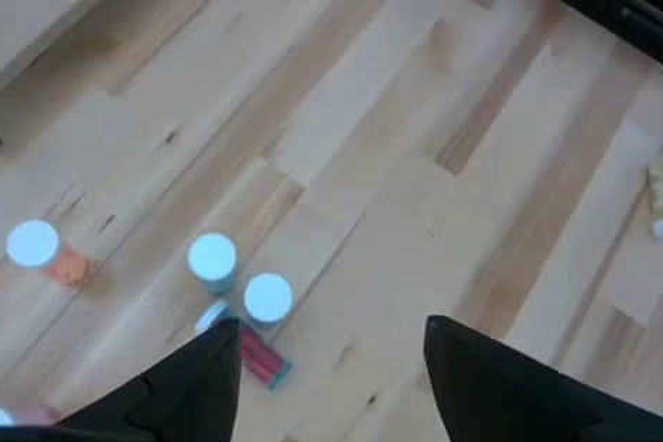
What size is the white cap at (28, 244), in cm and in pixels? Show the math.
Physical span ≈ 2.8 cm
Edge pixels: (6, 244), (60, 244)
Span in pixels = 60 − 6 = 54 px
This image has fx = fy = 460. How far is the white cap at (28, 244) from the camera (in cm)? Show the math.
Depth = focal length × physical span ÷ span in pixels = 460 × 2.8 ÷ 54 = 23.9 cm
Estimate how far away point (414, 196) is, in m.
0.345
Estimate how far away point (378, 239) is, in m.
0.333
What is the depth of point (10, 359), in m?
0.285
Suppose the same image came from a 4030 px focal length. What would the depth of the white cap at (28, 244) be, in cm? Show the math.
Depth = focal length × physical span ÷ span in pixels = 4030 × 2.8 ÷ 54 = 209.0 cm
